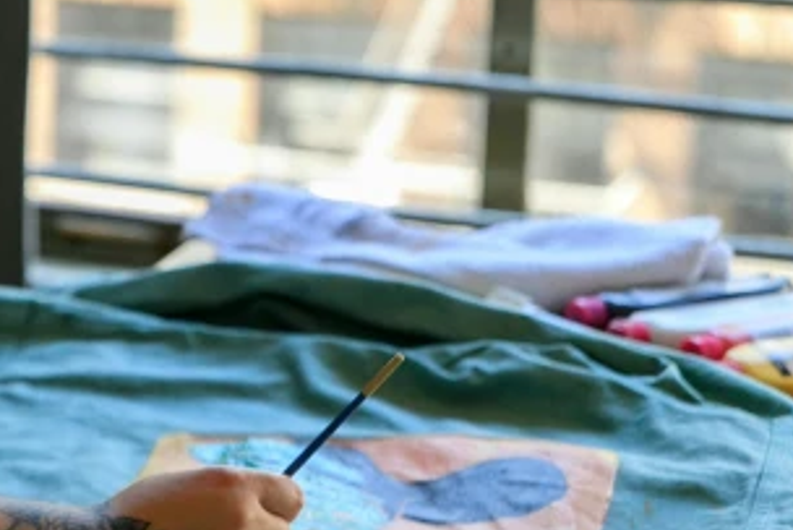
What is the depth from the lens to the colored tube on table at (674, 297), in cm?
200.0
